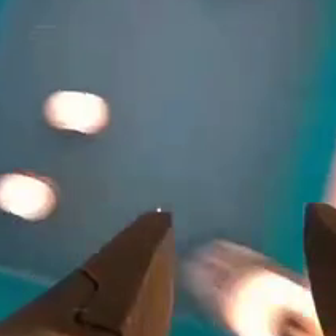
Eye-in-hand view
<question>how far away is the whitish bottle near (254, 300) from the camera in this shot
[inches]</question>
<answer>Looking through the camera, the whitish bottle near (254, 300) is about 7.5 inches away.</answer>
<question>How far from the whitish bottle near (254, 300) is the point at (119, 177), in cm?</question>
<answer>A string stretched from the point at (119, 177) to the whitish bottle near (254, 300) would measure 10.7 centimeters.</answer>
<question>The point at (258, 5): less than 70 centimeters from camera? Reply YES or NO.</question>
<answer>YES</answer>
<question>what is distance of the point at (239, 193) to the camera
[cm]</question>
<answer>The camera is separated from the point at (239, 193) by 27.9 centimeters.</answer>
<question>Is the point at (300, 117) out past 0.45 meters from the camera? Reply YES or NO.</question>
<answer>NO</answer>
